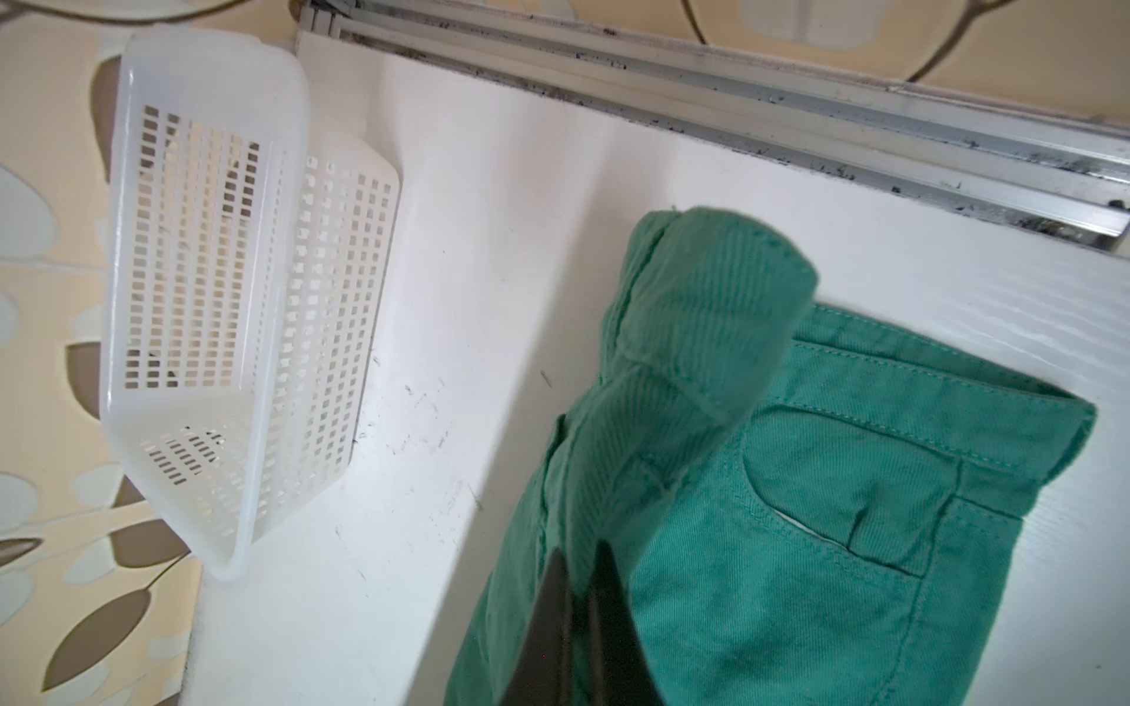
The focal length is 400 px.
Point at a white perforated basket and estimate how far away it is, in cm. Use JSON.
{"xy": [253, 222], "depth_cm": 40.1}
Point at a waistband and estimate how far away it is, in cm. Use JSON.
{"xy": [868, 373], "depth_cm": 19.5}
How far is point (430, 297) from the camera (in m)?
0.325
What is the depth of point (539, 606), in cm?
7.3
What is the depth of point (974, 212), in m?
0.197
